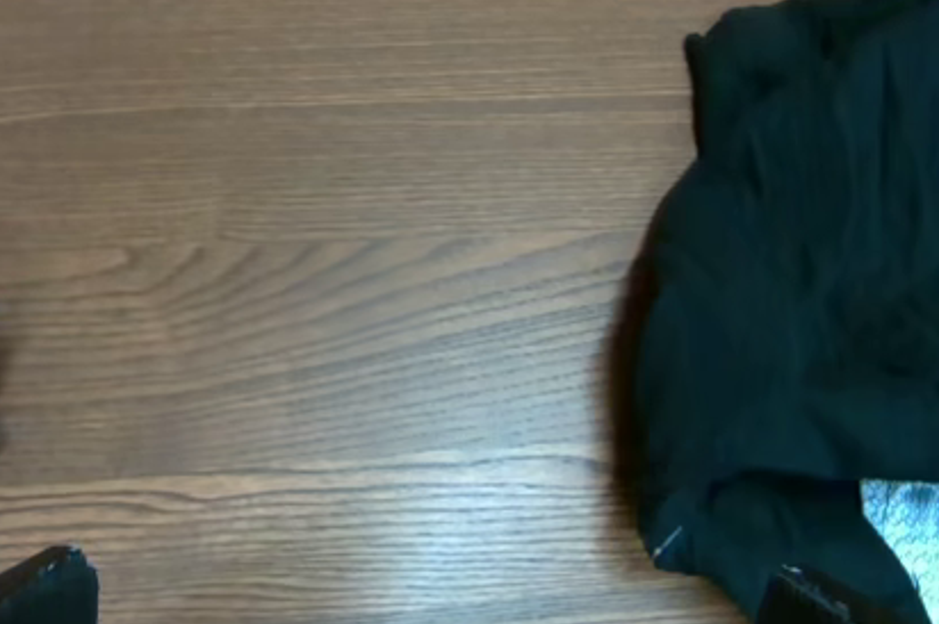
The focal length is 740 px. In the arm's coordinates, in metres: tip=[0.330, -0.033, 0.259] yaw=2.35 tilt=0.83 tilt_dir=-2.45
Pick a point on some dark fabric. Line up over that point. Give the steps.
Dark fabric: pixel (903, 237)
Going straight down, the gripper lands at: (374, 607)
Offset right in the image: about 0.286 m
Offset up in the image: about 0.193 m
Image right, in the arm's axes = (cos(yaw), sin(yaw)) = (cos(2.35), sin(2.35)) = (-0.703, 0.711)
Image up, in the arm's axes = (-sin(yaw), cos(yaw)) = (-0.711, -0.703)
Move = offset right * image right + offset up * image up = 0.286 * (-0.703, 0.711) + 0.193 * (-0.711, -0.703) = (-0.338, 0.068) m
Goal = tip + move = (0.330, -0.033) + (-0.338, 0.068) = (-0.008, 0.035) m
Length of the move = sqrt((-0.338)^2 + 0.068^2) = 0.345 m
Lined up before the move (within 0.02 m)? 0.345 >= 0.02, so no
